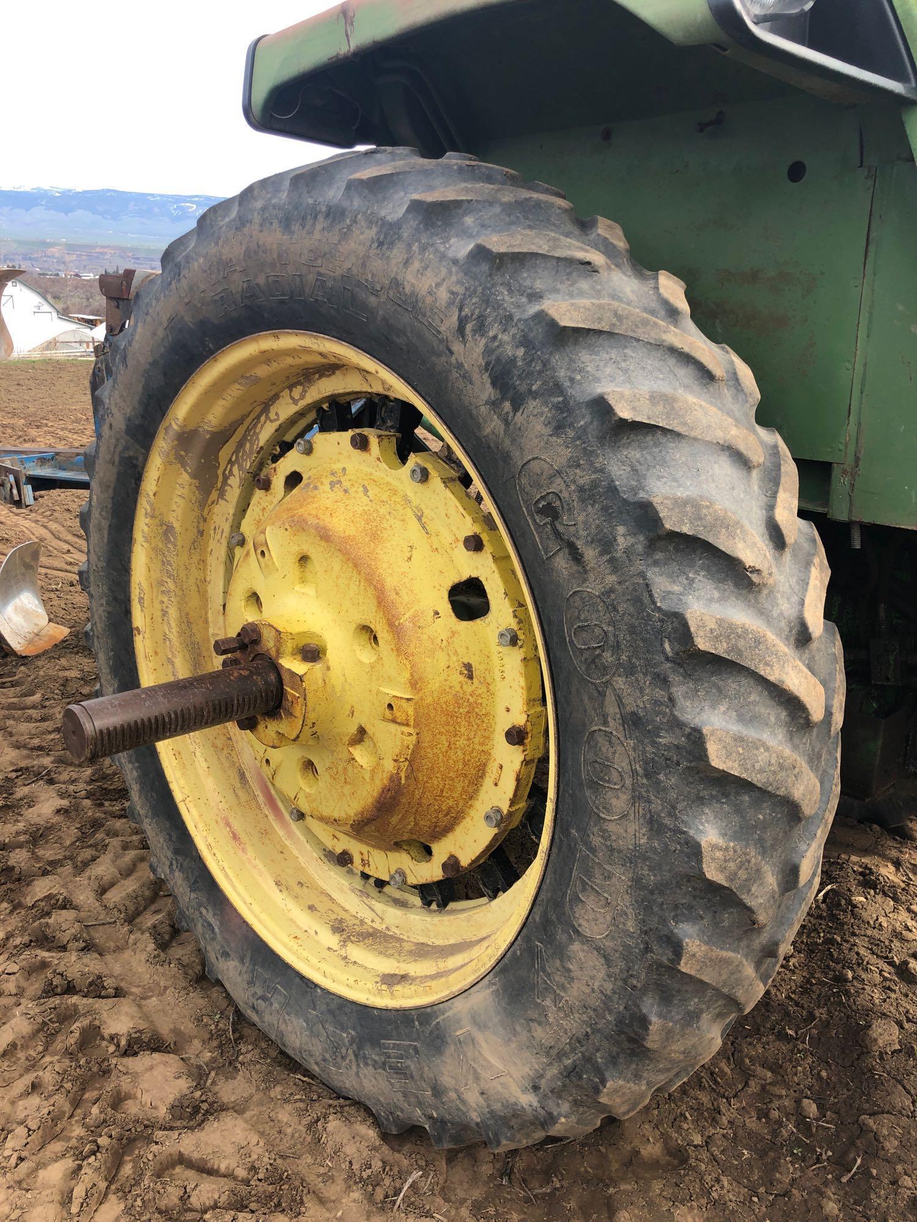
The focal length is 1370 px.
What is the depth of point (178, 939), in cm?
283.6
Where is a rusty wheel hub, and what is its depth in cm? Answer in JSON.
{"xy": [387, 657], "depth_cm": 221.1}
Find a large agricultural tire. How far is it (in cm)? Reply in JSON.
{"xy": [607, 596], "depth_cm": 177.7}
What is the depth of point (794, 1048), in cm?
246.7
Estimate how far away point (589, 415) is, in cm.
177.2
